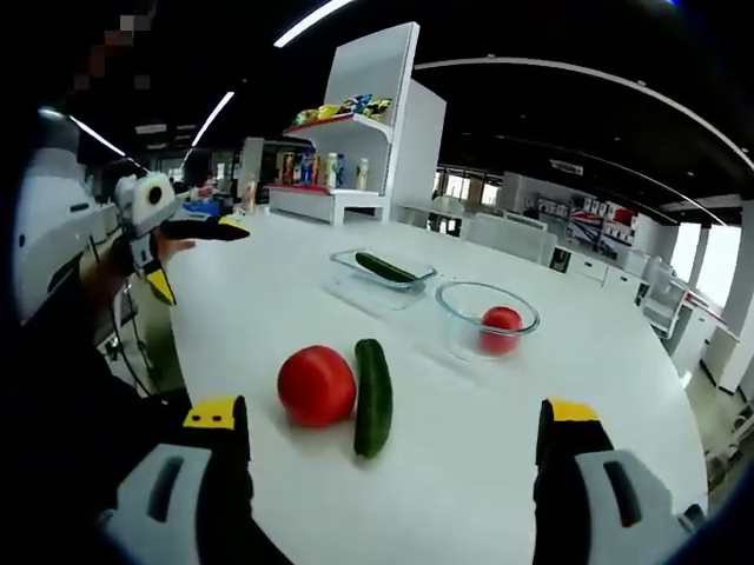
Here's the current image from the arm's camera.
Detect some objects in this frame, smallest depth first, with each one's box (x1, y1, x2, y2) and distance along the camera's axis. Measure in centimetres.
1. red tomato: [278, 345, 357, 427]; 18.7 cm
2. green cucumber: [353, 339, 392, 459]; 22.4 cm
3. red tomato: [479, 306, 523, 354]; 34.3 cm
4. round glass bowl: [436, 281, 540, 359]; 42.9 cm
5. green cucumber: [355, 252, 417, 282]; 54.0 cm
6. snack bag: [337, 94, 372, 115]; 99.5 cm
7. white chair: [461, 214, 557, 266]; 103.2 cm
8. snack bag: [317, 104, 340, 120]; 110.0 cm
9. snack bag: [364, 99, 392, 120]; 111.2 cm
10. snack bag: [293, 109, 318, 126]; 120.8 cm
11. white display shelf: [284, 114, 392, 148]; 124.1 cm
12. white chair: [430, 195, 465, 215]; 266.3 cm

